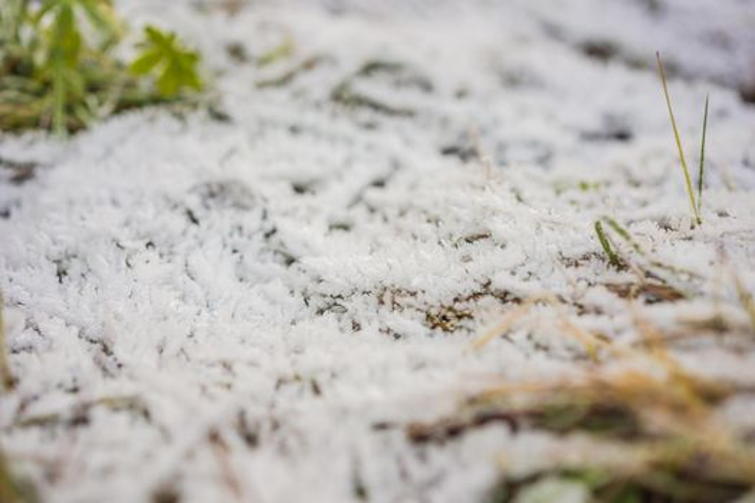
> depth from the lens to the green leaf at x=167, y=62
30.5 centimeters.
